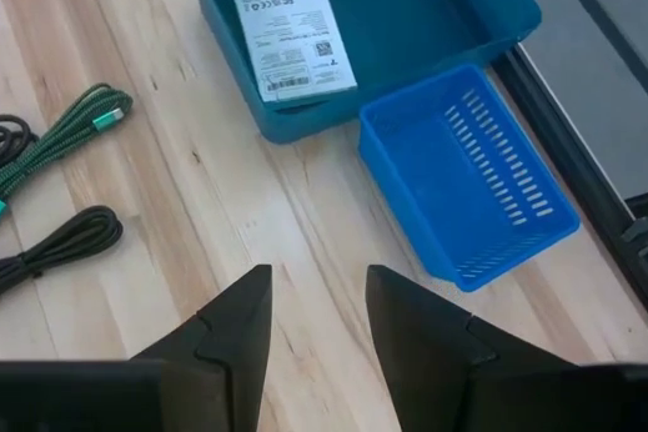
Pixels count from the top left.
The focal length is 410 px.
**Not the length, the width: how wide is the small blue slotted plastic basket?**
about 11.8 centimetres

